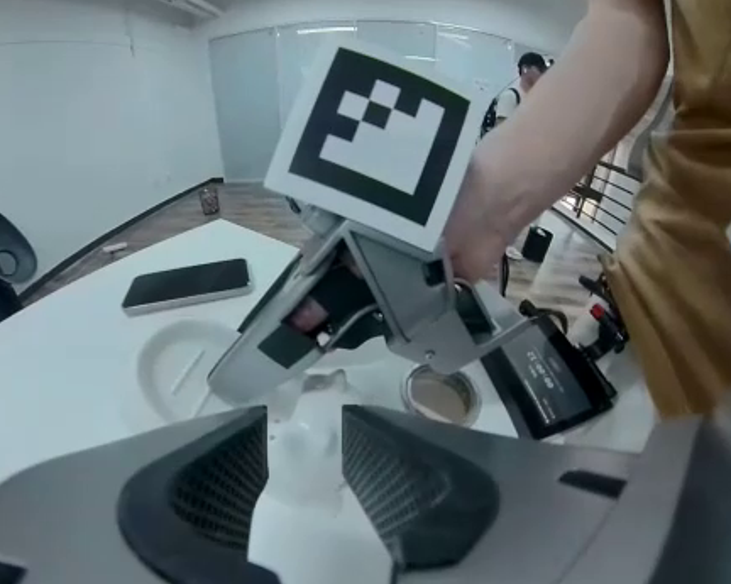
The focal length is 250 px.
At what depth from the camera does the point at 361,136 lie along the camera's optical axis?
0.10 metres

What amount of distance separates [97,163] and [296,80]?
2.88m

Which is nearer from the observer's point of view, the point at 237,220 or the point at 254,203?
the point at 237,220

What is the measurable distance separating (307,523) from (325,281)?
0.508 feet

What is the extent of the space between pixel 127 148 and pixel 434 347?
3.54m

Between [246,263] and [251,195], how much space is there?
3.48m

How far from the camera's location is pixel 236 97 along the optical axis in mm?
3032

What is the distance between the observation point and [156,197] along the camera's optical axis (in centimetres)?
245.6

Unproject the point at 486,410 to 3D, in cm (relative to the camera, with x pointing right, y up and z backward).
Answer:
(10.9, -10.3, -21.3)

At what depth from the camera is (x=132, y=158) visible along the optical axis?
1.94m

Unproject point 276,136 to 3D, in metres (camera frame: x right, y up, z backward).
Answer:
(-1.289, 2.452, -3.415)

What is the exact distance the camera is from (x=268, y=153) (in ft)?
11.70

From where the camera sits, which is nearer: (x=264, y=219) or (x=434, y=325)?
(x=434, y=325)

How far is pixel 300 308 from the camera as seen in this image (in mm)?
123

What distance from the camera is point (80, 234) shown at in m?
1.46

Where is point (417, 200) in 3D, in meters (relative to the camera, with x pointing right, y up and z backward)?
(0.024, 0.040, -0.111)

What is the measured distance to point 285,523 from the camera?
0.12 metres

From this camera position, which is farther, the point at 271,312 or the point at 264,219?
the point at 264,219

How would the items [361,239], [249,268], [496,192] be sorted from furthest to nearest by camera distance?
[249,268] > [496,192] > [361,239]

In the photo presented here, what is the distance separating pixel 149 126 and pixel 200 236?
11.210 ft

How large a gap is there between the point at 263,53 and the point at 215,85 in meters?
0.94

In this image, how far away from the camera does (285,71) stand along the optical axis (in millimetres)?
2863

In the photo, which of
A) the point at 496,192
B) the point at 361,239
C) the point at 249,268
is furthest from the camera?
the point at 249,268
